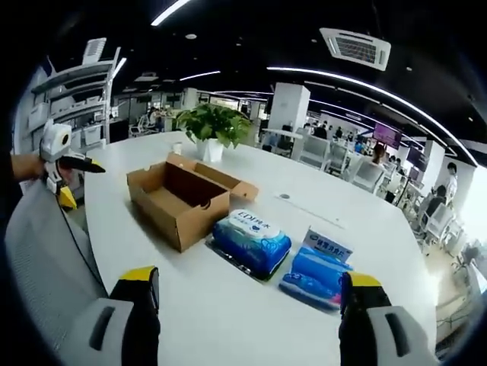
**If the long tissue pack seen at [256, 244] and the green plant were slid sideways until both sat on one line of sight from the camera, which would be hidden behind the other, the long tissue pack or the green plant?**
the green plant

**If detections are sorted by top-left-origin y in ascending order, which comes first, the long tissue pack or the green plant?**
the green plant

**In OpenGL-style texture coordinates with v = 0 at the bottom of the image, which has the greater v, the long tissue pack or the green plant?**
the green plant

